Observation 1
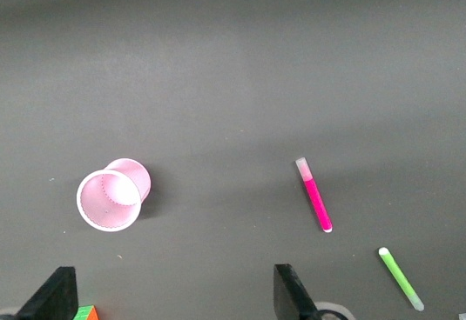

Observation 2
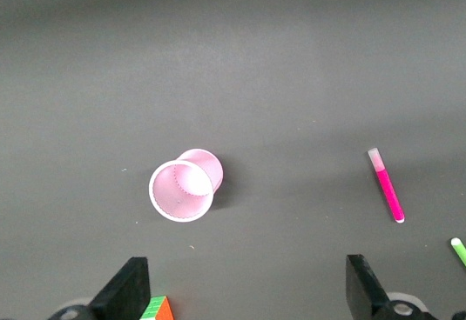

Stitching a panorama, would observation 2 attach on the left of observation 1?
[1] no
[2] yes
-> [2]
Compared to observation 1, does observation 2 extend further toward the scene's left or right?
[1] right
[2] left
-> [2]
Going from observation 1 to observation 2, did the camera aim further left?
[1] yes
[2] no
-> [1]
